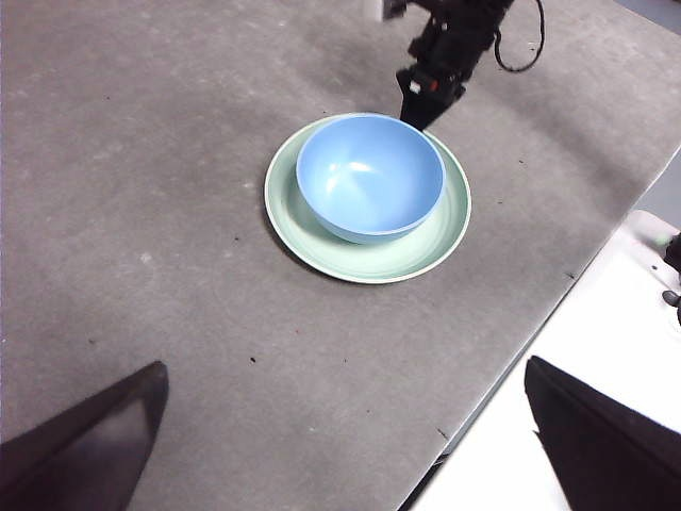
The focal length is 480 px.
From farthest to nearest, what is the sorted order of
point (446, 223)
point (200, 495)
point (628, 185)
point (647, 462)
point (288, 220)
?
point (628, 185) > point (446, 223) > point (288, 220) > point (200, 495) > point (647, 462)

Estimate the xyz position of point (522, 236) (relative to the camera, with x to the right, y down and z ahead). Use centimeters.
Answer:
(18.2, -2.0, 50.7)

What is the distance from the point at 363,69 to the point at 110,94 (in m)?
0.309

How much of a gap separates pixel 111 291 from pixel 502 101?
52.2 cm

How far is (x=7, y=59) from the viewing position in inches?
21.72

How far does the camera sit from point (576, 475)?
99 mm

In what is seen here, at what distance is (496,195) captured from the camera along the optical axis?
21.14 inches

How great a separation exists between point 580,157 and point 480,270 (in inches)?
9.55

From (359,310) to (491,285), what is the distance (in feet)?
0.438

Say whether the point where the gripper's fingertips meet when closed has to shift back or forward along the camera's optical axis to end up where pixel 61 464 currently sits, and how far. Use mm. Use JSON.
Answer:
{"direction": "back", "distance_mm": 40}

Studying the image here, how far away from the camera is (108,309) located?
394mm

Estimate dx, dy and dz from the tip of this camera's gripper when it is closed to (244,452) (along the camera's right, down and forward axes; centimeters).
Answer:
(-7.6, 11.1, 22.3)

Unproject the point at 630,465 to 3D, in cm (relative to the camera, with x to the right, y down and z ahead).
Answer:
(4.8, 3.5, 8.2)

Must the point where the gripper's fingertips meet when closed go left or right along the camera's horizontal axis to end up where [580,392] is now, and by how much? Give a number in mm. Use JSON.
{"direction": "right", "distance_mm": 46}

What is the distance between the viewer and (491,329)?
1.427 feet

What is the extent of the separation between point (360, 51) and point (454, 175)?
0.838 feet

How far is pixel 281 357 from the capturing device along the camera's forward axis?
39.1 centimetres

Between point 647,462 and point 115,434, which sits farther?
point 115,434

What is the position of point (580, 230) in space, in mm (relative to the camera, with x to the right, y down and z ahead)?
(250, -28, 524)

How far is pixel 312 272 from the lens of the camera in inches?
17.45

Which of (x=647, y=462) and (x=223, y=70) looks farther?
(x=223, y=70)

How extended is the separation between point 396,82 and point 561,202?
0.258 m

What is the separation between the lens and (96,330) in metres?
0.382

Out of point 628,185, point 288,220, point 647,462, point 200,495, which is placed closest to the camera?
point 647,462

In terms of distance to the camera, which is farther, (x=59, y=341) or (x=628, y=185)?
(x=628, y=185)

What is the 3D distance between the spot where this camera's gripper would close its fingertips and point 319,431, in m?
0.261

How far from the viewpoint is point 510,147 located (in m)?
0.589
